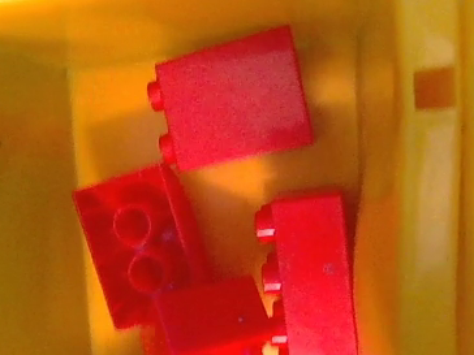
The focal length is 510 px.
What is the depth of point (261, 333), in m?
0.149
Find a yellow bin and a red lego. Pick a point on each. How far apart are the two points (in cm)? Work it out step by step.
Yellow bin: at (14, 61), depth ≈ 15.0 cm
Red lego: at (232, 99), depth ≈ 14.0 cm
Difference across the image ≈ 6.4 cm
Depth difference = 15.0 - 14.0 = 1.0 cm
Distance = √(difference across the image² + depth difference²) = √(6.4² + 1.0²) = 6.5 cm
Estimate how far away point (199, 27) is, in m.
0.134
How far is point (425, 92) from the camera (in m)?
0.088
